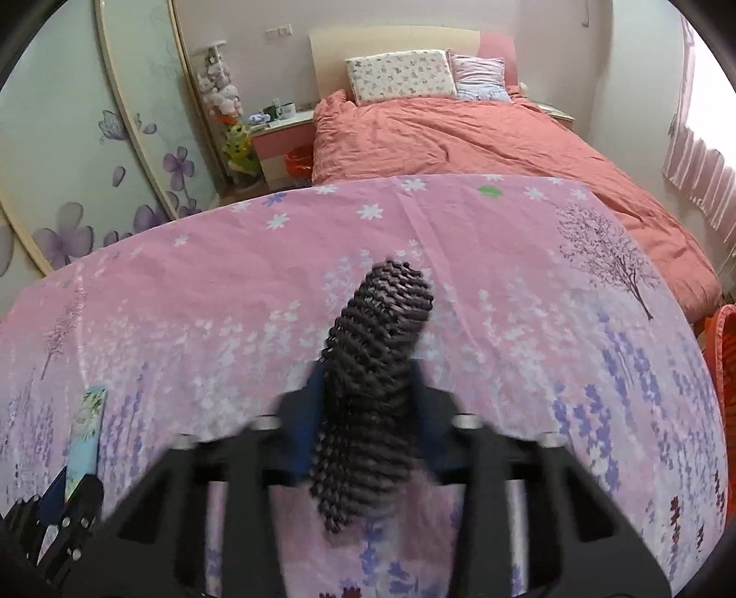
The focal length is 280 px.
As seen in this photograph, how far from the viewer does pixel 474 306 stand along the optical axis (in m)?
0.149

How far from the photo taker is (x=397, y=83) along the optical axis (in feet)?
4.373

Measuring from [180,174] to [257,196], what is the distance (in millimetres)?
576

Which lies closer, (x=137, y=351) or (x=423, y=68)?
(x=137, y=351)

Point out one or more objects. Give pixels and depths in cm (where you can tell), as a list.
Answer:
- orange duvet [460,133]: 100.6 cm
- black foam mesh sleeve [377,368]
- orange basket [726,368]

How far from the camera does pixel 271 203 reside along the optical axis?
243 millimetres

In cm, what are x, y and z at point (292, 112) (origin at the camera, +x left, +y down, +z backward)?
(48.0, -120.3, -149.4)

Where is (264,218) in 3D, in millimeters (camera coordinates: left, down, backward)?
(89, -70, -228)

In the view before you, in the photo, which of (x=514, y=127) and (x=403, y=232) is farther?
(x=514, y=127)

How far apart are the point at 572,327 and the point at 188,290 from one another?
0.842 feet

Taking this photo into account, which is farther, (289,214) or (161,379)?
(289,214)

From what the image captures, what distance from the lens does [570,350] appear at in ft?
0.403

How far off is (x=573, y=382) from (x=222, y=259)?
0.244 m

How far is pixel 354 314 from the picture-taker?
12.9 centimetres

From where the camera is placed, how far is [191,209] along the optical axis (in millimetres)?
1429

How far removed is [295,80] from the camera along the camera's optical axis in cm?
143.6

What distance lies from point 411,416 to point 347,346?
4.0 centimetres

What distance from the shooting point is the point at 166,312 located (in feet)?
0.561
